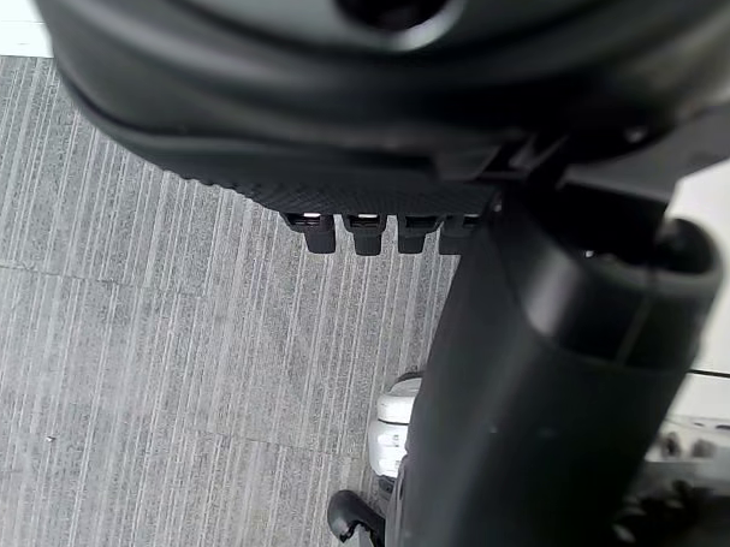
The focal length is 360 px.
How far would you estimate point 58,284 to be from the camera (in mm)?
675

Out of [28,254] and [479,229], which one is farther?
[28,254]

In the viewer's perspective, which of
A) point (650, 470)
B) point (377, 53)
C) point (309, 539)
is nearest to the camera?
point (377, 53)

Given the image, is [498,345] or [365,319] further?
[365,319]

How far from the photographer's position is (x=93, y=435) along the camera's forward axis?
2.076ft

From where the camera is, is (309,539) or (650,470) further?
(309,539)

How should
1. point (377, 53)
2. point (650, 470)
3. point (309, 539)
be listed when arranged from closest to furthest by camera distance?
point (377, 53) < point (650, 470) < point (309, 539)

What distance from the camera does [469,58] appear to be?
43mm

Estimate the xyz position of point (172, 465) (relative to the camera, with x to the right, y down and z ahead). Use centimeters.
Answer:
(-32.9, 33.0, 61.2)

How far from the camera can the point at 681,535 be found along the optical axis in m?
0.060

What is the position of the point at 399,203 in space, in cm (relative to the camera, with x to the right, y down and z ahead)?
(0.7, -1.4, 7.1)

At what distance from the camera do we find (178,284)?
2.140 feet

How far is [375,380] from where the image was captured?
59.3 cm

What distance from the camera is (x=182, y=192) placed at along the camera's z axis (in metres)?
0.674

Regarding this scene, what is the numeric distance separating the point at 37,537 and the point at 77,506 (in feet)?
0.336

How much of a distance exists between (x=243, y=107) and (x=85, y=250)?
0.797 m

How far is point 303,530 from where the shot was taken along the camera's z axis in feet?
1.882

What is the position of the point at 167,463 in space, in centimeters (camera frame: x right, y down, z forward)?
(-33.8, 32.7, 61.3)

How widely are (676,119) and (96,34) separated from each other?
0.074 metres

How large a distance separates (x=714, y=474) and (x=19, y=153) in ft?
3.336

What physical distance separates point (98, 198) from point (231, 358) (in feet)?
1.265

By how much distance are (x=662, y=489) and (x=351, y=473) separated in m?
0.596

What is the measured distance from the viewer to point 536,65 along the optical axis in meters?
0.043
